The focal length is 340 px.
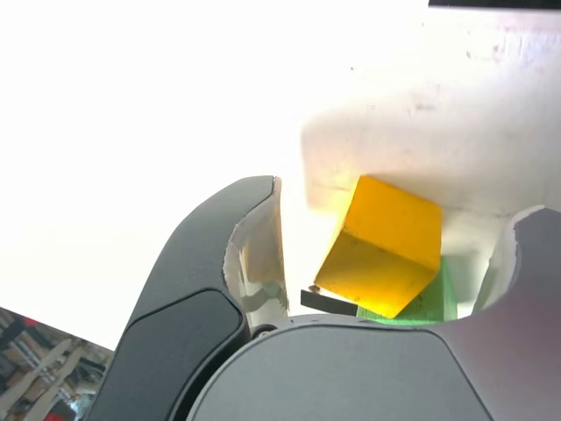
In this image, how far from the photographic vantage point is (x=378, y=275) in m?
0.140

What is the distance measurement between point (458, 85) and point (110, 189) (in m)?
0.220

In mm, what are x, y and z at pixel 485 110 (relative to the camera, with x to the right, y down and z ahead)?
(75, -36, 122)

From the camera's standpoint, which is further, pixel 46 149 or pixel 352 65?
pixel 46 149

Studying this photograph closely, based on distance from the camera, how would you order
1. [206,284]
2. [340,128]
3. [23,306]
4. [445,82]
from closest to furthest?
1. [206,284]
2. [445,82]
3. [340,128]
4. [23,306]

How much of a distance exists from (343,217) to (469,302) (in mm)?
98

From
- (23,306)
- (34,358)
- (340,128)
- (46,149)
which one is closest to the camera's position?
(340,128)

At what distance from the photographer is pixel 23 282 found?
46.3 centimetres

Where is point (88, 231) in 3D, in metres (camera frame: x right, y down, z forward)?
(-0.164, 0.018, 0.295)

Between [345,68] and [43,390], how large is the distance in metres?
4.109

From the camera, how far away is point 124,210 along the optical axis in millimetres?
253

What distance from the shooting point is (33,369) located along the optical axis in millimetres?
3131

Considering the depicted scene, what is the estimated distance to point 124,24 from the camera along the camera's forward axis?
153 mm

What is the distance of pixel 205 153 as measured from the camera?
18.6 cm

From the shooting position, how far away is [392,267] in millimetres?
134

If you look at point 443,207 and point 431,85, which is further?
point 443,207

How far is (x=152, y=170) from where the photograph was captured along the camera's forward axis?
0.692ft

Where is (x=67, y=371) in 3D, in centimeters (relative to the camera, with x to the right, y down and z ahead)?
(-200.7, 153.5, 323.9)

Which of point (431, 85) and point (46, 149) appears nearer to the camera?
point (431, 85)

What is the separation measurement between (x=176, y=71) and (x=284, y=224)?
0.098 metres

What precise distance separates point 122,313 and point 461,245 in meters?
0.372

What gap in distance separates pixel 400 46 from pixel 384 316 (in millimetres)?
112

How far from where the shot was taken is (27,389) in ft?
10.154
